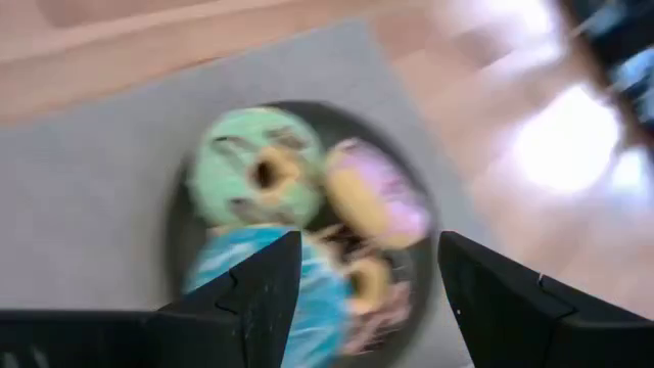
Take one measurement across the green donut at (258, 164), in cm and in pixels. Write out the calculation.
Real size ≈ 7.4 cm
Edges: (192, 166), (321, 166)
Size in pixels = 321 - 192 = 129 px
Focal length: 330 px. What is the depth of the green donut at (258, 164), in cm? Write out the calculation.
Depth = focal length * real size / size in pixels = 330 * 7.4 / 129 = 18.9 cm
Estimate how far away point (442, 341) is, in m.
0.256
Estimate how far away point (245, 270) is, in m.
0.075
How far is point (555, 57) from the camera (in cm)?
44.6
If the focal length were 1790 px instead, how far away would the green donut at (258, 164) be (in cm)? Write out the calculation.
Depth = focal length * real size / size in pixels = 1790 * 7.4 / 129 = 102.7 cm
